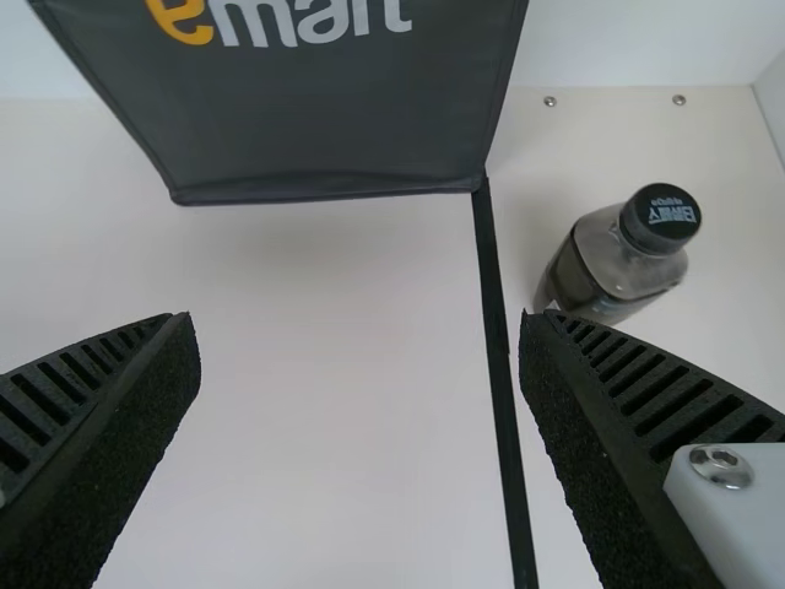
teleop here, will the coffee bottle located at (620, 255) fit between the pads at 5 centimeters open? No.
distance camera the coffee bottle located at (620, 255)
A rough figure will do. 29 centimeters.
